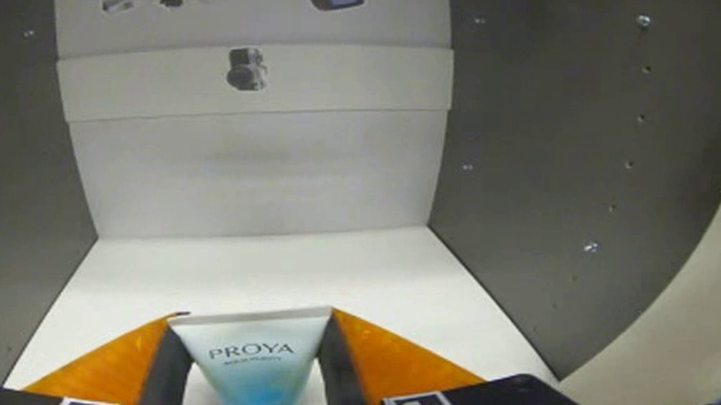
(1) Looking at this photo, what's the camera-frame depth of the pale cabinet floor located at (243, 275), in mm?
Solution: Somewhere near 344mm.
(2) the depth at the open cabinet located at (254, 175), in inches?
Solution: 14.9in, roughly.
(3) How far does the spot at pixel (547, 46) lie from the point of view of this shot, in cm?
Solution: I'd estimate 23.3cm.
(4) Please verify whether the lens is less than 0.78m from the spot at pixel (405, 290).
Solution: yes
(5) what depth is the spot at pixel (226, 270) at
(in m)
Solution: Around 0.349m.
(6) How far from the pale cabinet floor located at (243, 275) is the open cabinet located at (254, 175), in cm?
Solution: Around 10.9cm.
